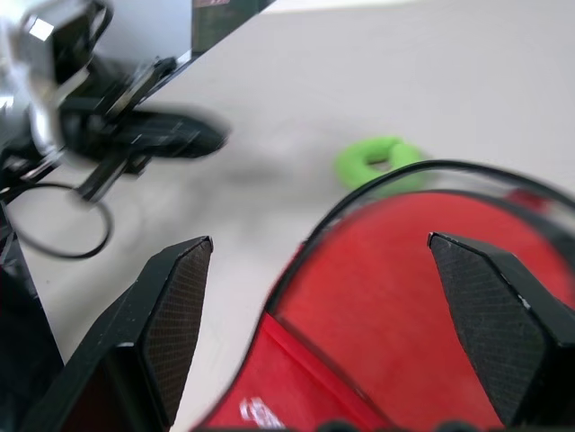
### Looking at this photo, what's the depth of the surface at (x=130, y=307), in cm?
Close to 6.6 centimeters.

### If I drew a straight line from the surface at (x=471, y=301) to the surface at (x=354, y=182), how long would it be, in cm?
Looks like 20.1 centimeters.

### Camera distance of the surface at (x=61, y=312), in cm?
It's 31.1 centimeters away.

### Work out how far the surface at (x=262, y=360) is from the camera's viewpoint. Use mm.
Depth: 201 millimeters.

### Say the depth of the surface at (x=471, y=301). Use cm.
It's roughly 8.3 centimeters from the lens.

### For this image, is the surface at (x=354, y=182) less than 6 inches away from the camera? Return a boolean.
False

